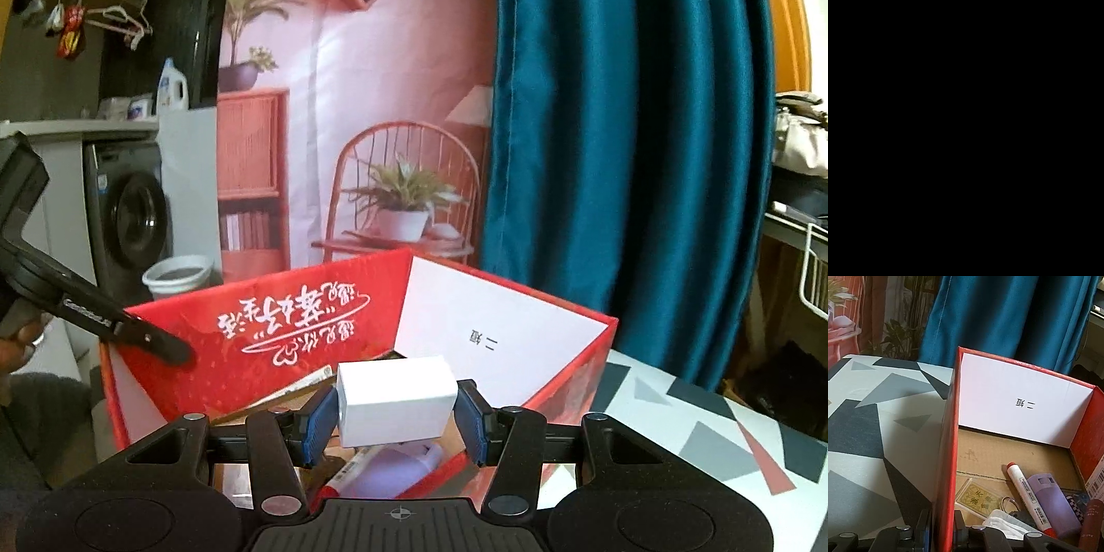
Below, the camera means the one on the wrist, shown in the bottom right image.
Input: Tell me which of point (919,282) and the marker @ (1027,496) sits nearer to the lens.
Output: the marker @ (1027,496)
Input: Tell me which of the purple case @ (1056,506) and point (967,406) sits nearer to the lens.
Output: the purple case @ (1056,506)
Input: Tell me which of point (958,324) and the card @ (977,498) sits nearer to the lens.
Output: the card @ (977,498)
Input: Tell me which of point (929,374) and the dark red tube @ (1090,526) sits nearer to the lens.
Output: the dark red tube @ (1090,526)
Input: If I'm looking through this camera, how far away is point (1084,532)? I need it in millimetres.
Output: I'd estimate 214 millimetres.
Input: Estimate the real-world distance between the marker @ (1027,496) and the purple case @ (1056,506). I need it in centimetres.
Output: Just about 3.5 centimetres.
